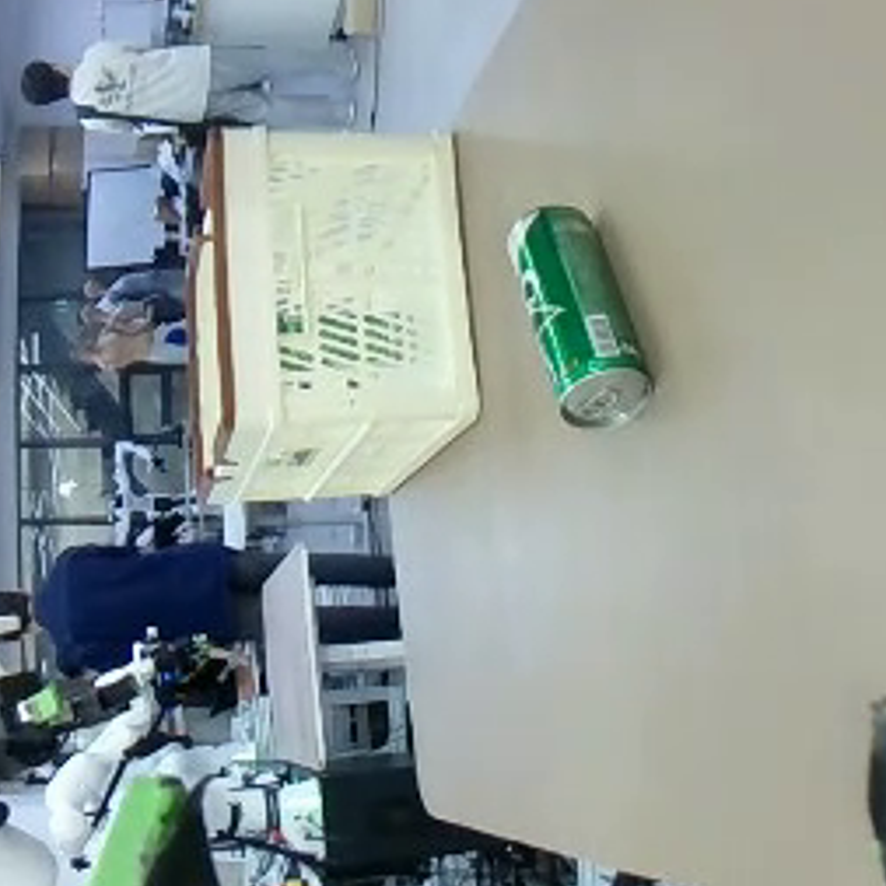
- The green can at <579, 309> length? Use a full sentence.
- The physical length of the green can at <579, 309> comes to roughly 5.1 inches.
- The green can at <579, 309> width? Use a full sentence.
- The estimated width of the green can at <579, 309> is 2.0 inches.
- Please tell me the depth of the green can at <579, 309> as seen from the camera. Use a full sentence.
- As far as I can tell, the green can at <579, 309> is 26.4 inches from the camera.
